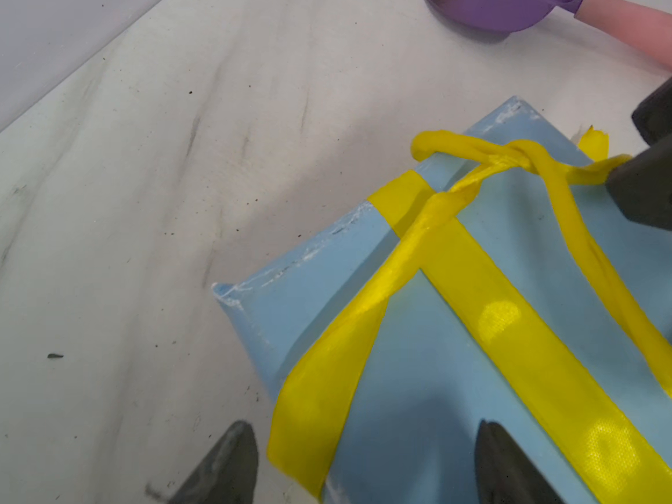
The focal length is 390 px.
- During a right-to-left gripper sweep in the camera's view, is the pink handle seen at (664, 35) reached after or before the gripper's present spot?
- Before.
- Which side, left or right, should the arm veer to deliberately nudge the pink handle seen at (664, 35)?
- Right.
